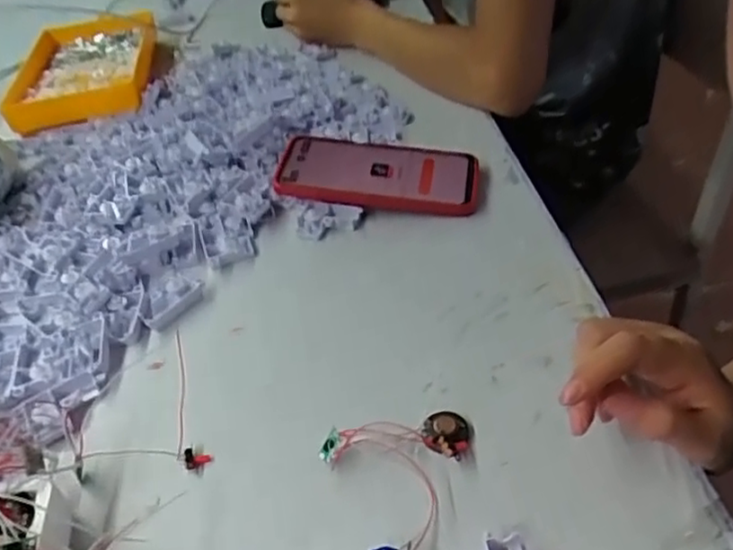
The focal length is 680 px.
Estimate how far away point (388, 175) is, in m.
0.561
